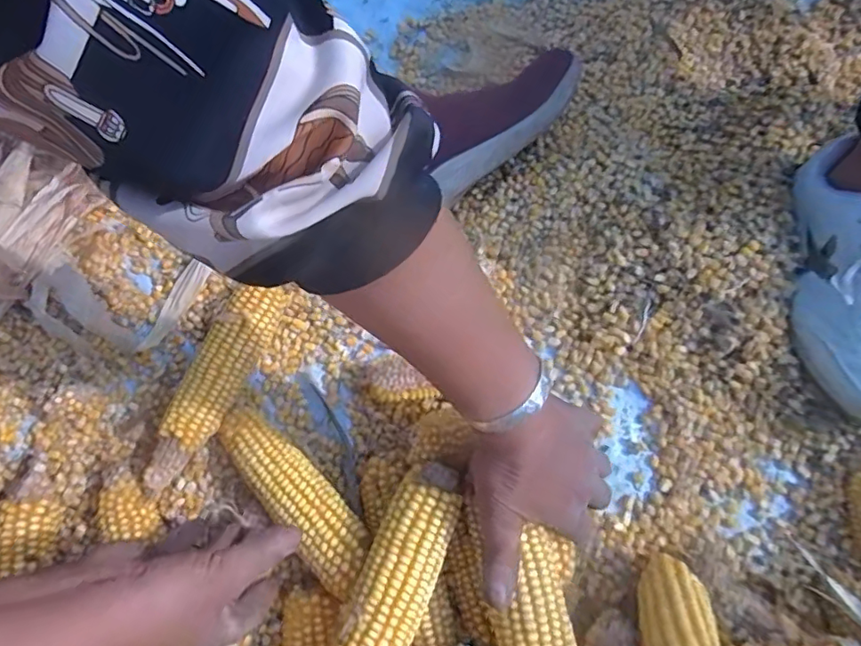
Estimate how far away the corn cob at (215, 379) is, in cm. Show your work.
Edges: (267, 289), (151, 494)
Real size ≈ 20.0 cm
Size in the image = √((267 − 151)² + (494 − 289)²) = 236 px
Focal length ≈ 550 px
Distance = focal length × real size / size in the image = 550 × 20.0 / 236 = 46.6 cm
